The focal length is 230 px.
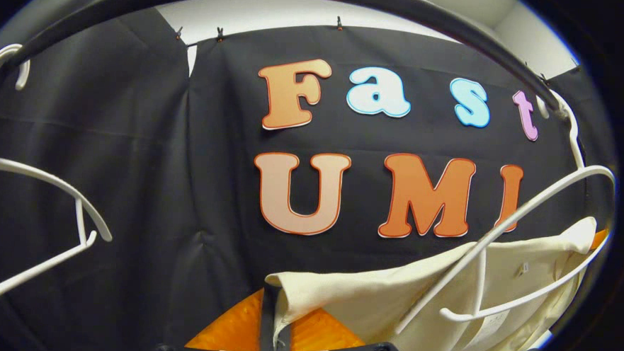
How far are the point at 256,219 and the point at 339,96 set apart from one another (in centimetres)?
57.4

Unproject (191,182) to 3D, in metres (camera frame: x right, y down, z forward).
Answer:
(-0.448, 0.028, 0.761)

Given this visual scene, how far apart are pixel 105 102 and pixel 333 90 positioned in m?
0.721

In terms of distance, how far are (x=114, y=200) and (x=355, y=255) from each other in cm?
75.1

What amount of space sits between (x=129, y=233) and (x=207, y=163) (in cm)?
42.7

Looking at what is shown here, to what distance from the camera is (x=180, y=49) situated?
744mm

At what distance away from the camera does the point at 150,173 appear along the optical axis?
1.864 ft

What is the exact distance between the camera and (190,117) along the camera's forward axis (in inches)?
31.00

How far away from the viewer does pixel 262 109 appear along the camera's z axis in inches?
30.68

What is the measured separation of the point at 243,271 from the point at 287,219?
327mm

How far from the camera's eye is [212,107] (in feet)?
2.678

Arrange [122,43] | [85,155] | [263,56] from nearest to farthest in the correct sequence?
1. [85,155]
2. [122,43]
3. [263,56]

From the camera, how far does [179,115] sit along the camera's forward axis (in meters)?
0.739

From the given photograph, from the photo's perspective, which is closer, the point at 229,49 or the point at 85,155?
the point at 85,155

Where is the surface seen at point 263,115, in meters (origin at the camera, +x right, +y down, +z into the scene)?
(-0.170, -0.247, 0.778)

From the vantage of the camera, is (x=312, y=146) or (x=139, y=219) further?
(x=312, y=146)

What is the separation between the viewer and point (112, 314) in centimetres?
29.2

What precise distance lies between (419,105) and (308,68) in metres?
0.436

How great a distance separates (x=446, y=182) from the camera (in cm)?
66.3

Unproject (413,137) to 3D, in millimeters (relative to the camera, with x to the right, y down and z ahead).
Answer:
(345, -145, 698)

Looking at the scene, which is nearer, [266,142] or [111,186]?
[111,186]

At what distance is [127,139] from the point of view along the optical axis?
1.547 feet

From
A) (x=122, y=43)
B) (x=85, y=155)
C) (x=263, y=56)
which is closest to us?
(x=85, y=155)
